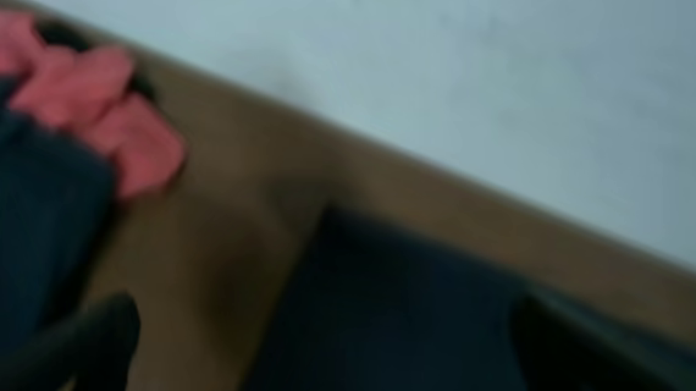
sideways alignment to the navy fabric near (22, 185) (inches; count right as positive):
-7
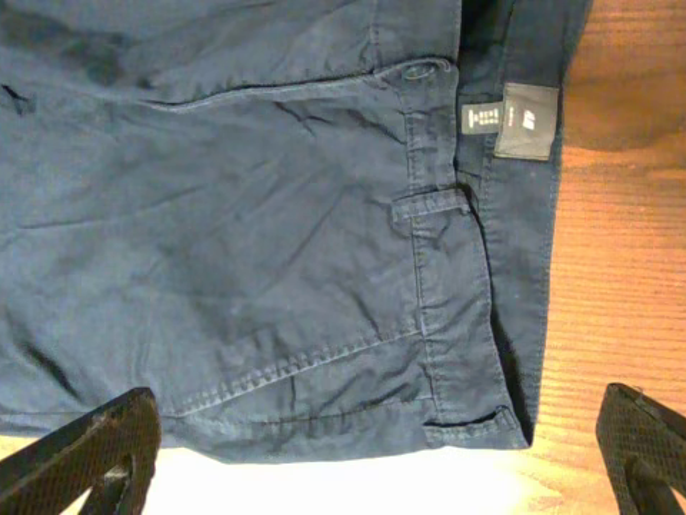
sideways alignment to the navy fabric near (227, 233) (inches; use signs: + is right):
-4
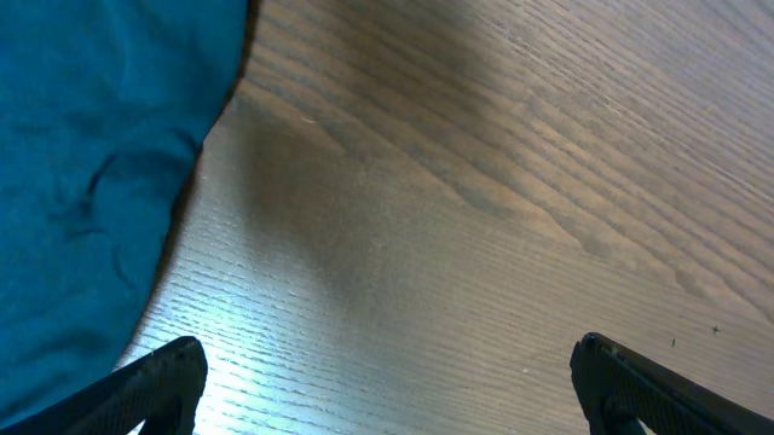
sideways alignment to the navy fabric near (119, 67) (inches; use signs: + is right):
-4
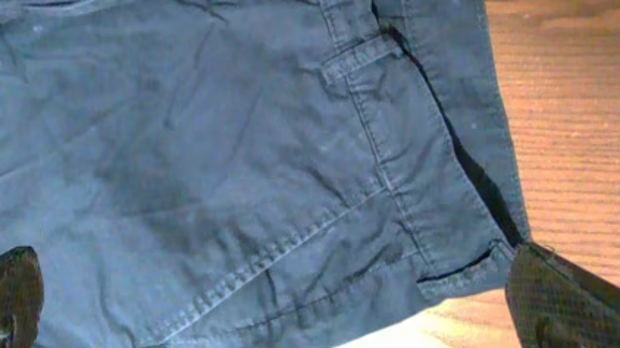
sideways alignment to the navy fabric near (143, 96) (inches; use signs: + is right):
-3
